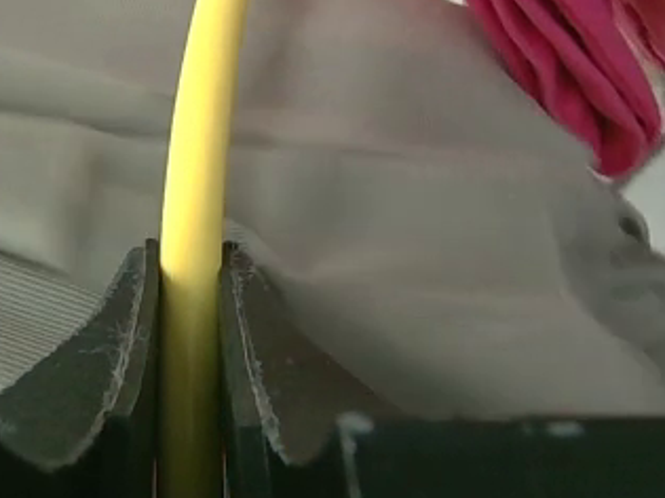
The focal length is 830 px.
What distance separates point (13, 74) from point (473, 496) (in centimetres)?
14.8

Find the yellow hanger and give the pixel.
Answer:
[205, 68]

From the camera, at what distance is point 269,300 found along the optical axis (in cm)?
11.7

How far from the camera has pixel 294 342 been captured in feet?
0.332

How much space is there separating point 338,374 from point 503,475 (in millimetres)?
60

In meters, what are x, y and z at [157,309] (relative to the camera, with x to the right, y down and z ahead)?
(-0.025, 0.009, 0.118)

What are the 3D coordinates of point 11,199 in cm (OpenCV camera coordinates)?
(-6.0, -0.9, 14.8)

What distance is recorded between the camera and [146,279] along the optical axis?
0.402 ft

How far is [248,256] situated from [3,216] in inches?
1.84

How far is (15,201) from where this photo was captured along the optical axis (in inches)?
5.84

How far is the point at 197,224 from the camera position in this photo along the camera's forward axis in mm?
118

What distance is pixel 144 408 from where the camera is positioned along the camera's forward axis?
92mm

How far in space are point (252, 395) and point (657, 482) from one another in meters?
0.054

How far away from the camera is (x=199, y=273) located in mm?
118

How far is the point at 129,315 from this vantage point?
10.8 centimetres
